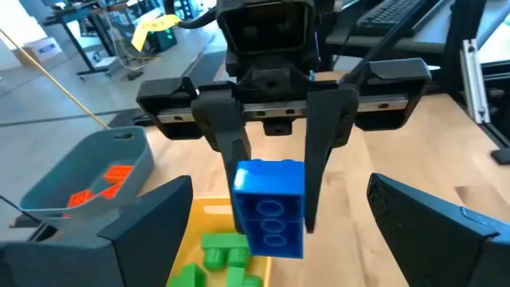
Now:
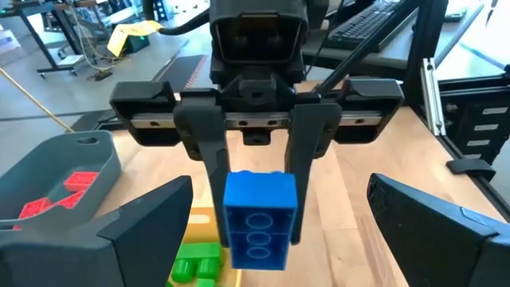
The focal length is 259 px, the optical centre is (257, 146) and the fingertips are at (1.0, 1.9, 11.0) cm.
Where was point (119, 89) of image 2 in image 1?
[143, 87]
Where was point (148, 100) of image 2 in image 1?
[170, 96]
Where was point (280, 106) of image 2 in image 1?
[298, 95]
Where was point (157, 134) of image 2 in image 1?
[182, 128]
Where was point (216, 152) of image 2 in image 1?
[231, 143]
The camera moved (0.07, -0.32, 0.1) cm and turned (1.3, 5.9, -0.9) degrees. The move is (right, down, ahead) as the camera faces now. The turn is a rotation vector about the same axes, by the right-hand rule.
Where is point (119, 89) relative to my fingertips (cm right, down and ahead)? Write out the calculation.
In image 1: (143, 87)
Lens distortion: small
With the camera's turn undone = (143, 87) rotated by (-1.3, -5.9, 0.9) degrees = (111, 88)
Parallax in x = 111 - 119 = -8 px, too small to triangulate
Depth by eye: about 16.3 cm
Right of the camera = (x - centre x) * depth / focal length = (119 - 257) * 16.3 / 259 = -8.7 cm
Down from the camera = (y - centre y) * depth / focal length = (89 - 146) * 16.3 / 259 = -3.6 cm
Offset = (right, down, depth) - fingertips = (-8.7, -3.6, 16.3) - (1.0, 1.9, 11.0) = (-9.7, -5.5, 5.3) cm
Between the fingers? no
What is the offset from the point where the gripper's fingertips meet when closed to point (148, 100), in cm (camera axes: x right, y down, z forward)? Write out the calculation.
In image 1: (170, 96)
Lens distortion: small
With the camera's turn undone = (170, 96) rotated by (-1.3, -5.9, 0.9) degrees = (140, 99)
Parallax in x = 140 - 148 = -8 px, too small to triangulate
Depth by eye: about 16.3 cm
Right of the camera = (x - centre x) * depth / focal length = (148 - 257) * 16.3 / 259 = -6.9 cm
Down from the camera = (y - centre y) * depth / focal length = (100 - 146) * 16.3 / 259 = -2.9 cm
Offset = (right, down, depth) - fingertips = (-6.9, -2.9, 16.3) - (1.0, 1.9, 11.0) = (-7.9, -4.8, 5.3) cm
Between the fingers? no
